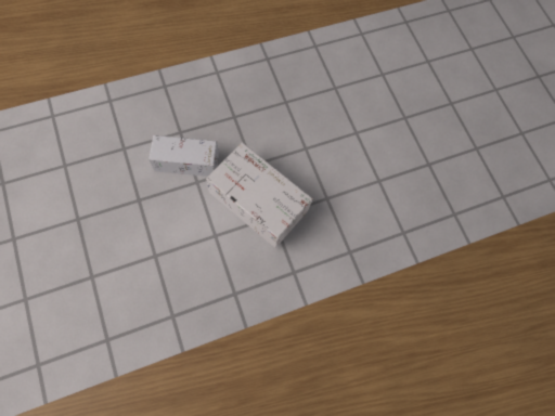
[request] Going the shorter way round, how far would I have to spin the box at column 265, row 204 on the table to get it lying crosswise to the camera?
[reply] 40°.
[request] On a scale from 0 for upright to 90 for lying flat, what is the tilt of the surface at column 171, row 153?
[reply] 90°.
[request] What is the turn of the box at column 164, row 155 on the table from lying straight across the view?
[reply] 4°.
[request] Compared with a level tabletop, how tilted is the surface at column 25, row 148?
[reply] 0°.
